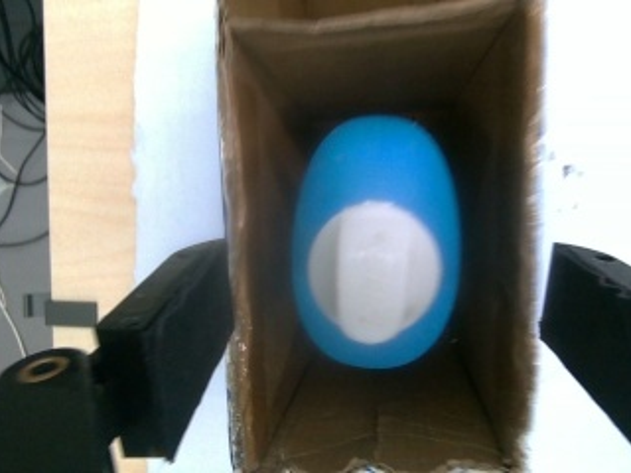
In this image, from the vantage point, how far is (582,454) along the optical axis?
28.0 cm

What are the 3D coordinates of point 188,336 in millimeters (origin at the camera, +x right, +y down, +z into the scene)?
(-23, 18, 81)

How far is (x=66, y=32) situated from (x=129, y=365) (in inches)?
14.71

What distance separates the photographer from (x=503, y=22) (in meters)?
0.136

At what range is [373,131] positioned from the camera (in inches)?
5.23

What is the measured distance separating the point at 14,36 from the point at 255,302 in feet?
4.091

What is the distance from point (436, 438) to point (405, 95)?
0.156m

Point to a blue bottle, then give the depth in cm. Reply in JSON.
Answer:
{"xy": [379, 178], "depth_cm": 11.5}

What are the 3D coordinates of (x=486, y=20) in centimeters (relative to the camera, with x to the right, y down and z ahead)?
(5.5, -7.0, 13.5)

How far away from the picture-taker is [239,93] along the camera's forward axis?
0.146m

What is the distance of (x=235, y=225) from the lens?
5.58 inches

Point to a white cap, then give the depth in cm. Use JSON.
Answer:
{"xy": [373, 269], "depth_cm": 10.0}

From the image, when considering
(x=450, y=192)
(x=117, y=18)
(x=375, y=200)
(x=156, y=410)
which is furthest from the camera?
(x=117, y=18)

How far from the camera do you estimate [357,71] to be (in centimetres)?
17.5

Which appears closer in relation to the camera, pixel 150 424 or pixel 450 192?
pixel 150 424

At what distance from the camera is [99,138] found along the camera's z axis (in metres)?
0.349

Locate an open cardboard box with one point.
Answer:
[263, 296]

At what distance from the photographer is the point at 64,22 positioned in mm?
350

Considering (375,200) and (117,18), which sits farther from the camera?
(117,18)

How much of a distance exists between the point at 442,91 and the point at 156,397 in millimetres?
190
